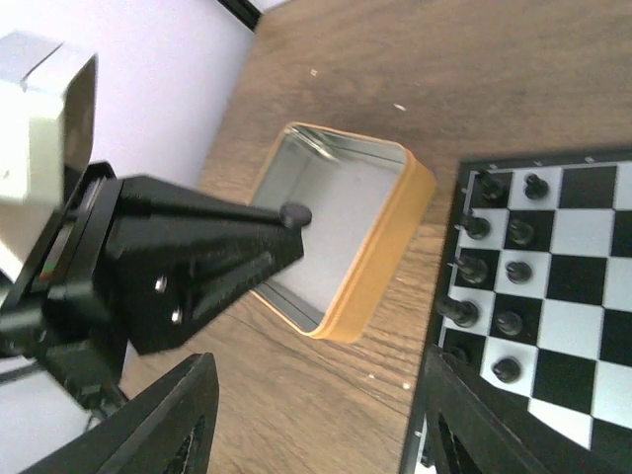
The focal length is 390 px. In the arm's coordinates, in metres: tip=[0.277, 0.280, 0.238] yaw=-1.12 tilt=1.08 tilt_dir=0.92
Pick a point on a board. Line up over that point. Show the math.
Board: at (571, 348)
Going straight down, the gripper lands at: (536, 407)
Error right in the picture ≈ 0.027 m
Error up in the picture ≈ 0.033 m
Picture right, in the arm's axes = (cos(yaw), sin(yaw)) = (cos(-1.12), sin(-1.12)) = (0.436, -0.900)
Picture up, in the arm's axes = (-sin(yaw), cos(yaw)) = (0.900, 0.436)
Move = error right * picture right + error up * picture up = 0.027 * (0.436, -0.900) + 0.033 * (0.900, 0.436) = (0.041, -0.010) m
New position = tip + move = (0.277, 0.280) + (0.041, -0.010) = (0.318, 0.270) m
Distance to move = sqrt(0.041^2 + (-0.010)^2) = 0.042 m
Lined up to begin with (within 0.02 m)? 0.042 >= 0.02, so no
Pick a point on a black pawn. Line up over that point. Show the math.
Black pawn: at (536, 188)
Going straight down, the gripper lands at: (536, 407)
Error right in the picture ≈ 0.035 m
Error up in the picture ≈ 0.141 m
Picture right, in the arm's axes = (cos(yaw), sin(yaw)) = (cos(-1.12), sin(-1.12)) = (0.436, -0.900)
Picture up, in the arm's axes = (-sin(yaw), cos(yaw)) = (0.900, 0.436)
Move = error right * picture right + error up * picture up = 0.035 * (0.436, -0.900) + 0.141 * (0.900, 0.436) = (0.142, 0.030) m
New position = tip + move = (0.277, 0.280) + (0.142, 0.030) = (0.419, 0.310) m
Distance to move = sqrt(0.142^2 + 0.030^2) = 0.145 m
Lined up to begin with (within 0.02 m)? 0.145 >= 0.02, so no
